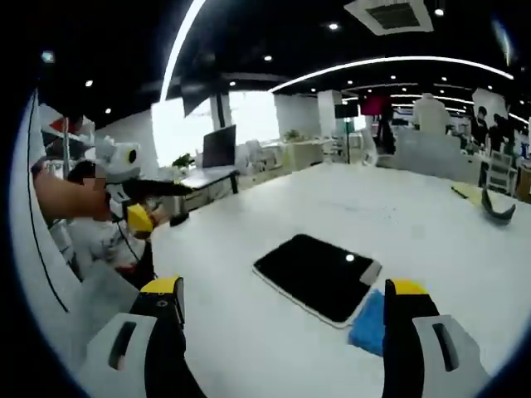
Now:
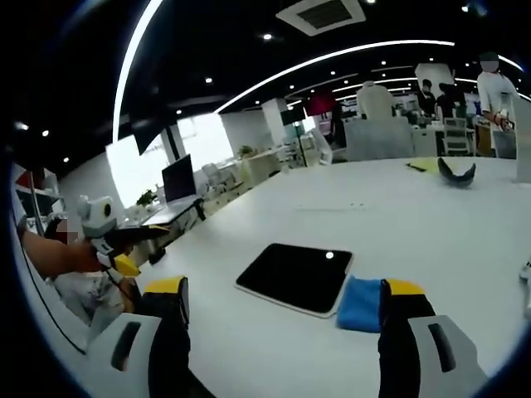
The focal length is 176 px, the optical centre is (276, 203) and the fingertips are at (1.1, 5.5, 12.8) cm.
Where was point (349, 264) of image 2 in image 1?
[372, 272]
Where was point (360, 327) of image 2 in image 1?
[372, 349]
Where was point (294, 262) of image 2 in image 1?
[318, 258]
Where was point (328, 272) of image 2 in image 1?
[349, 278]
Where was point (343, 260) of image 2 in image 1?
[362, 266]
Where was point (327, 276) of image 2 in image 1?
[347, 282]
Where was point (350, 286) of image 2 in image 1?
[373, 301]
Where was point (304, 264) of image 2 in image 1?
[327, 263]
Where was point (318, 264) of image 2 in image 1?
[340, 267]
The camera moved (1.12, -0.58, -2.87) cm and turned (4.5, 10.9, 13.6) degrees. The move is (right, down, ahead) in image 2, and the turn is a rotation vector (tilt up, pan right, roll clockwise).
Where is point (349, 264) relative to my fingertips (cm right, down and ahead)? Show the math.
Same point in image 1: (372, 272)
Lens distortion: too large to triangulate
Depth by eye ≈ 31.6 cm
Right of the camera ≈ 14.8 cm
Down from the camera ≈ 12.1 cm
From the fingertips = (right, down, depth) - fingertips = (14.8, 12.1, 31.6) - (1.1, 5.5, 12.8) = (13.7, 6.6, 18.8) cm
Would the fingertips close on that exact spot? no
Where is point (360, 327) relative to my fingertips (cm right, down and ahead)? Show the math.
Same point in image 1: (372, 349)
Lens distortion: too large to triangulate
Depth by eye ≈ 18.5 cm
Right of the camera ≈ 12.2 cm
Down from the camera ≈ 18.0 cm
From the fingertips = (right, down, depth) - fingertips = (12.2, 18.0, 18.5) - (1.1, 5.5, 12.8) = (11.1, 12.5, 5.7) cm
Would the fingertips close on that exact spot? no
